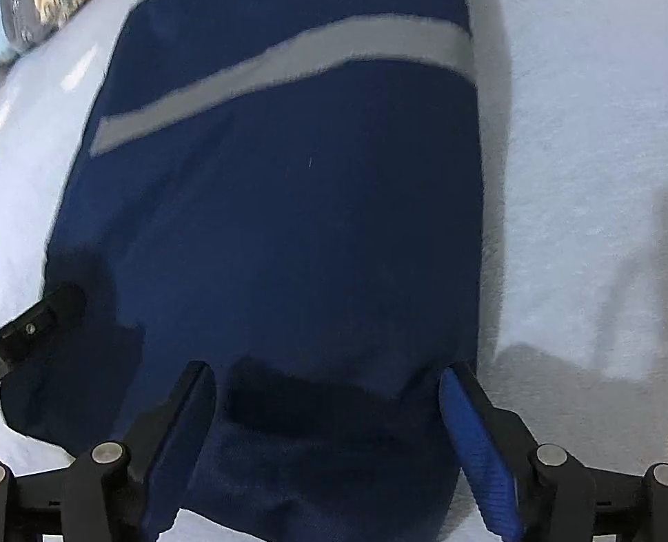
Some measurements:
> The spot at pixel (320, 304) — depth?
Around 122 mm.
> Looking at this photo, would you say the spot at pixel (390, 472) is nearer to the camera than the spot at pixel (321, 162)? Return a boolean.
true
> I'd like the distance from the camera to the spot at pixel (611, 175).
That's 134 mm.
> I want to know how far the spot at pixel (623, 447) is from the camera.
The depth is 108 mm.
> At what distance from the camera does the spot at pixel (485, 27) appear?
178 mm from the camera.
